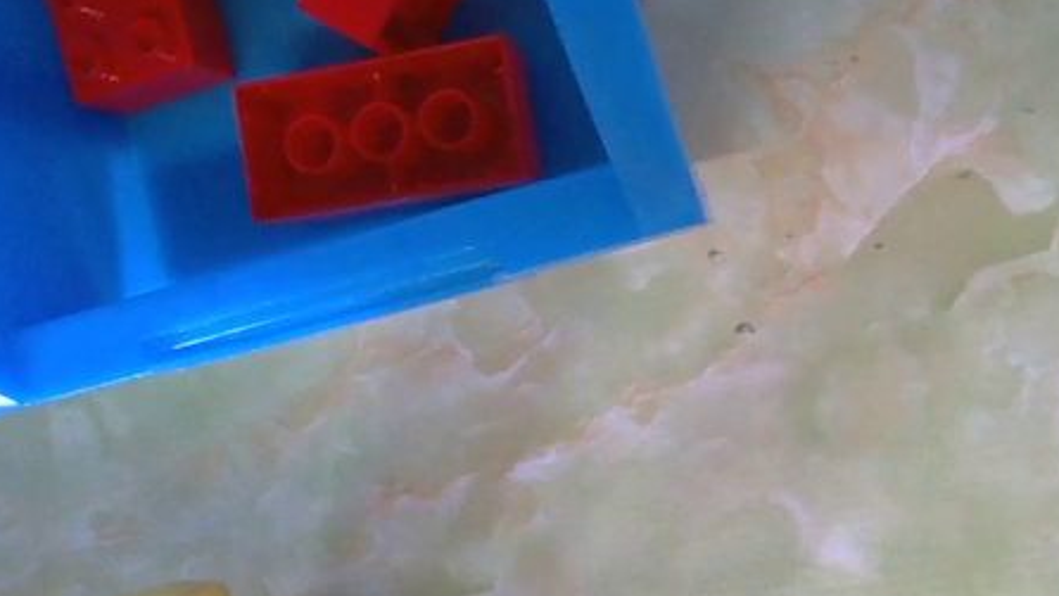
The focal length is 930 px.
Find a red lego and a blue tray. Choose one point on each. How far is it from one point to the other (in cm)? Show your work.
Red lego: pixel (419, 124), depth ≈ 20.5 cm
Blue tray: pixel (65, 248), depth ≈ 20.3 cm
Gap in the image plane ≈ 8.3 cm
Depth gap = 20.5 - 20.3 = 0.2 cm
Distance = √(gap in the image plane² + depth gap²) = √(8.3² + 0.2²) = 8.3 cm
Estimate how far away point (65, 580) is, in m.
0.24
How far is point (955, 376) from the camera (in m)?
0.21
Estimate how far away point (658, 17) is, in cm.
22.1
